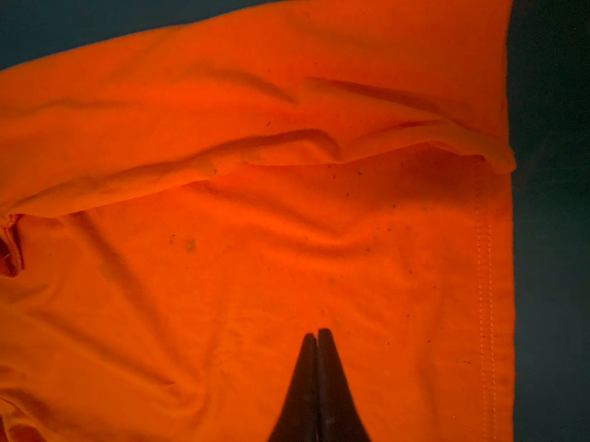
(1) Is pixel (277, 191) or pixel (70, 160) the nearer one? Answer in a sentence.
Solution: Of pixel (277, 191) and pixel (70, 160), the camera is closer to pixel (277, 191).
(2) Which is nearest the camera out of pixel (37, 87) and pixel (371, 199)? Answer in a sentence.
Solution: When pixel (37, 87) and pixel (371, 199) are compared by distance to the camera, the closer is pixel (371, 199).
(3) Say the depth of pixel (514, 201). Answer in cm. Answer in a sentence.
Solution: Pixel (514, 201) lies at roughly 14.5 centimetres from the camera.
(4) In this picture, how far from the camera is pixel (338, 231)? Answer in cm. Answer in a sentence.
Solution: From the look of it, pixel (338, 231) is 16.8 centimetres from the camera.
(5) I'm wondering how far pixel (371, 199) is from pixel (514, 201). Answer in cm. Answer in a sentence.
Solution: The distance of pixel (514, 201) from pixel (371, 199) is about 8.8 centimetres.
(6) How far does pixel (285, 181) lie from the point of view of this shot? Answer in cm. Answer in a sentence.
Solution: The z-distance from the camera to pixel (285, 181) is 17.2 centimetres.
